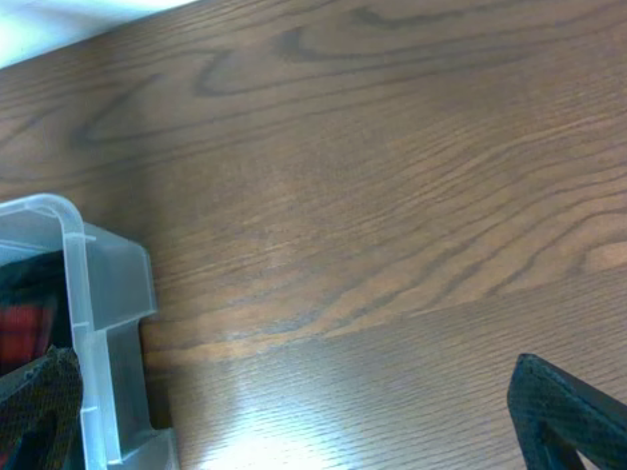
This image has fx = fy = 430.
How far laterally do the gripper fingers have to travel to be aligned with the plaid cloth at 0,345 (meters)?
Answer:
left 0.224 m
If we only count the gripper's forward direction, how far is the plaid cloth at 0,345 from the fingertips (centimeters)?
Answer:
18.5 cm
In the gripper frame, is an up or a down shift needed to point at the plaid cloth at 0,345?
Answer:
down
